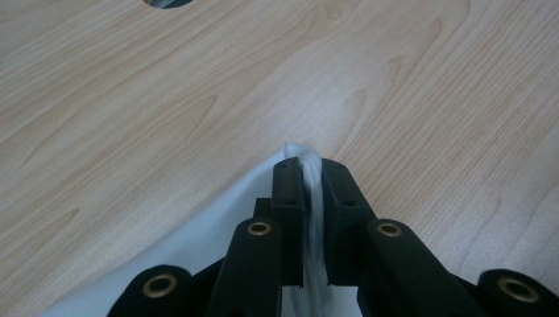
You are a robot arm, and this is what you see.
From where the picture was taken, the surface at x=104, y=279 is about 12.6 centimeters away.
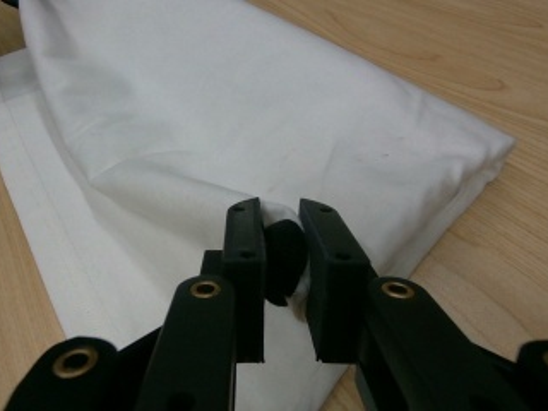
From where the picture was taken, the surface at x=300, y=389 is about 12.9 centimeters away.
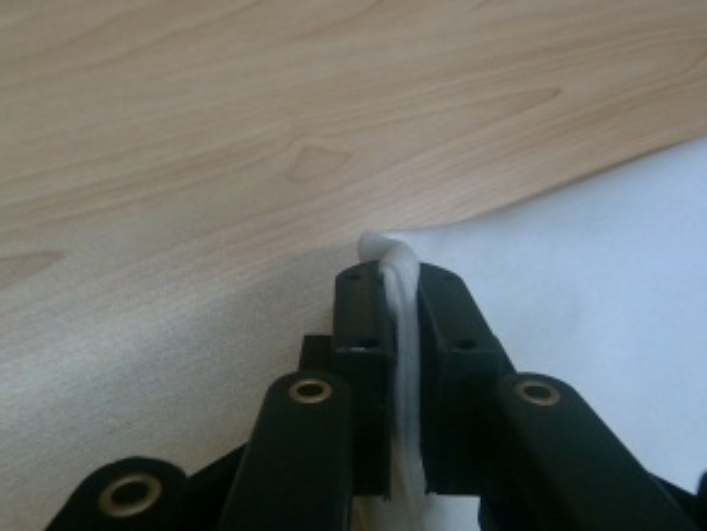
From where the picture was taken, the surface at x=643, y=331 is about 13.7 centimeters away.
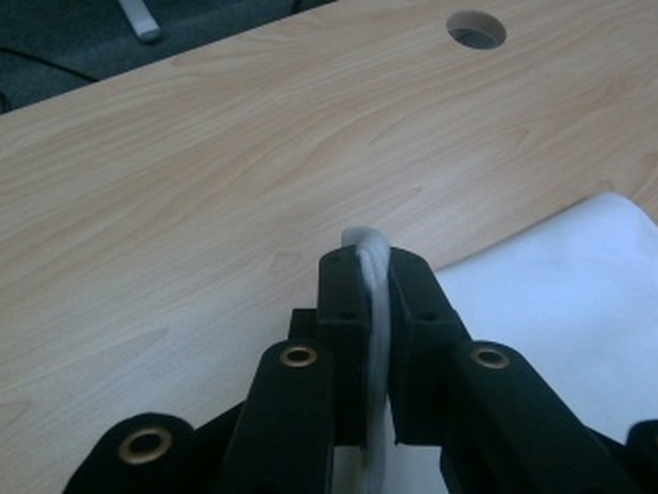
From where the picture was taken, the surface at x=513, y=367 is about 6.7 centimeters away.
